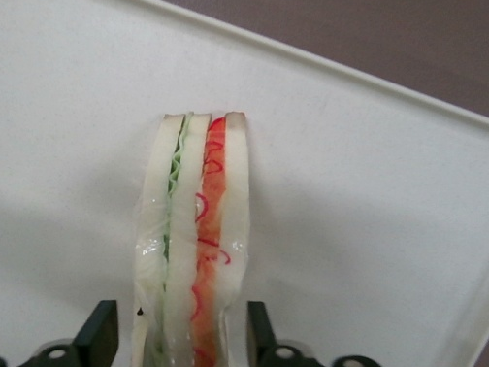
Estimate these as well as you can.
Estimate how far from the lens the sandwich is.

14.7cm

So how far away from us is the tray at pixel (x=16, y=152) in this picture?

22.1cm

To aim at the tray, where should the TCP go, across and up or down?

Left by 10.2cm, up by 6.7cm

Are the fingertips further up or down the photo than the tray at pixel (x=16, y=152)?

Down

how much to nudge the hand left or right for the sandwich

Right by 0.4cm

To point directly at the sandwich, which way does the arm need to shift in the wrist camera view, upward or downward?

Up

